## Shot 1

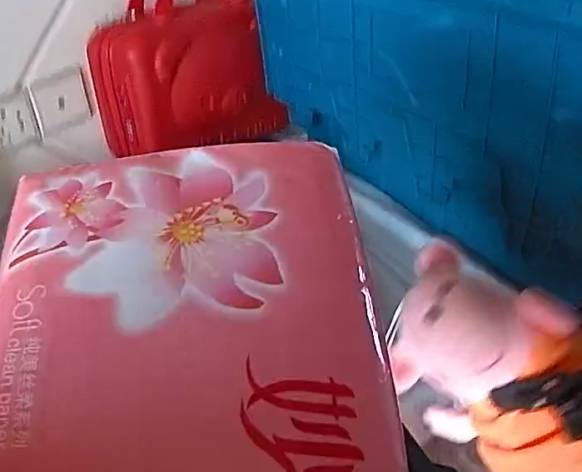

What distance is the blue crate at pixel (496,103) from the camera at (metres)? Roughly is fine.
0.40 m
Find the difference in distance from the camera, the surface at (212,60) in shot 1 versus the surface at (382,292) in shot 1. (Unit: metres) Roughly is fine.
0.12 m
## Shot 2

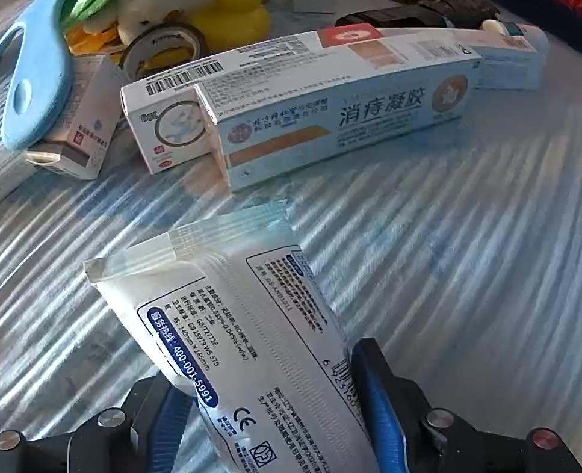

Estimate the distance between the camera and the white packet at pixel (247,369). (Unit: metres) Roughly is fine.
0.09 m
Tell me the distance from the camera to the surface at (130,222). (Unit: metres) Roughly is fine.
0.16 m
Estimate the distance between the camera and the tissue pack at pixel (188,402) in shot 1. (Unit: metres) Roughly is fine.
0.08 m
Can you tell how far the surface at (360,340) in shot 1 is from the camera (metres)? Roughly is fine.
0.09 m
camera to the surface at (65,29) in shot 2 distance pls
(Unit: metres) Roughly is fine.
0.17 m
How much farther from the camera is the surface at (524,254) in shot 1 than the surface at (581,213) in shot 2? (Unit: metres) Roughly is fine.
0.29 m
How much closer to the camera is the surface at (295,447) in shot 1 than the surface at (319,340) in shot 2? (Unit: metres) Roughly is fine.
0.02 m
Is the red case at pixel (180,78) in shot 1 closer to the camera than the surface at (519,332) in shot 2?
no
